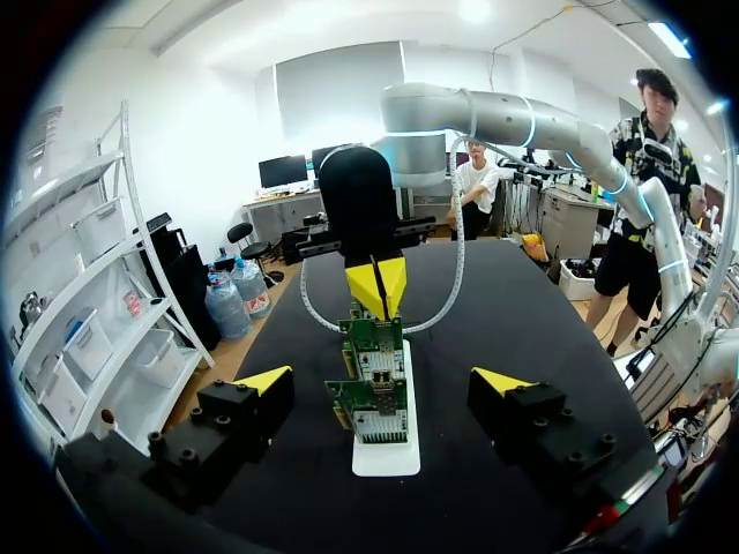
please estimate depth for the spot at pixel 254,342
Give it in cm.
Roughly 43.5 cm.

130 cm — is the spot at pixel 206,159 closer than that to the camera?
No.

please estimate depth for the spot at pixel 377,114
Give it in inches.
Roughly 95.6 in.

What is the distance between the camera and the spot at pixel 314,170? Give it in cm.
Roughly 256.3 cm.

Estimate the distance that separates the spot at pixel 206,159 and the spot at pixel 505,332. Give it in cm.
Roughly 262.6 cm.

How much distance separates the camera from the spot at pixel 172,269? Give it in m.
Roughly 1.111 m.

